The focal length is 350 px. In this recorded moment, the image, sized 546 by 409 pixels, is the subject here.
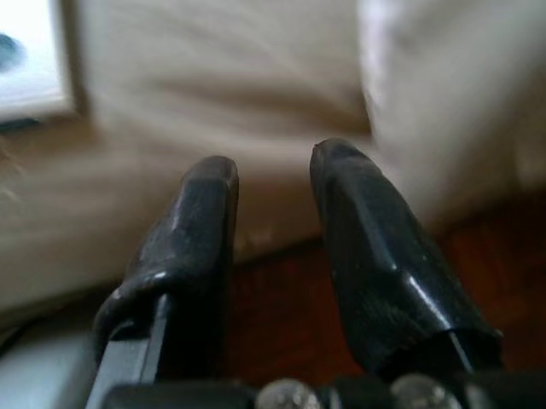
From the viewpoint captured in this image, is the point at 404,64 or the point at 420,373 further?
the point at 404,64

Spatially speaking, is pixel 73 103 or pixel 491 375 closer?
pixel 491 375

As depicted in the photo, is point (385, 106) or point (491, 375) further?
point (385, 106)

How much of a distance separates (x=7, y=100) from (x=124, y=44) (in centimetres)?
5.2

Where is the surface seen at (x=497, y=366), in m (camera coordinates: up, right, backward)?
(-0.030, 0.042, -0.061)

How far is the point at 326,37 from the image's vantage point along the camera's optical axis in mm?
155

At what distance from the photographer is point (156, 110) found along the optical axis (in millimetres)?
145

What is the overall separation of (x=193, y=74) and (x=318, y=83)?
0.184 ft

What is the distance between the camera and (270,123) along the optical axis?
152mm

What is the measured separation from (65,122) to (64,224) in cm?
4.4

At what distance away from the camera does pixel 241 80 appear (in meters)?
0.150

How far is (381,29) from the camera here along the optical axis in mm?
147

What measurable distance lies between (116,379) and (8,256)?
0.397ft

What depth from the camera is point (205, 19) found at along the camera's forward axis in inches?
5.97

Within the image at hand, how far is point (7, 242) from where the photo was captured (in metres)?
0.143

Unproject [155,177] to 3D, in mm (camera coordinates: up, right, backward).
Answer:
(10, -50, -147)

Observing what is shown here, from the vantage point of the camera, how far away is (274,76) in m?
0.151

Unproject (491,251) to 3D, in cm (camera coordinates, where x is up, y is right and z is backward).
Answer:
(-12.6, 54.8, -83.2)

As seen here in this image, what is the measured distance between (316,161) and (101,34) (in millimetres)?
112

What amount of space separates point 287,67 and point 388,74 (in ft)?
0.145

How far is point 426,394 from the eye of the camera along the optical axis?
0.053 metres
